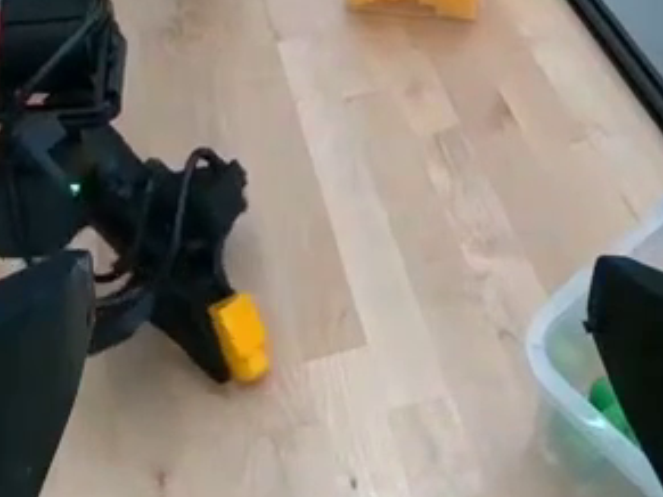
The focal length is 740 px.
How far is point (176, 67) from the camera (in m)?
0.768
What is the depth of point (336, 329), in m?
0.558
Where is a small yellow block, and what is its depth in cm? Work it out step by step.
Position in the image: (235, 318)
Opposite edges: (228, 297), (256, 378)
Span in pixels = √((256 - 228)² + (378 - 297)²) = 86 px
Actual span ≈ 6.3 cm
Depth = focal length × actual span / span in pixels = 740 × 6.3 / 86 = 54.2 cm
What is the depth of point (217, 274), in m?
0.519
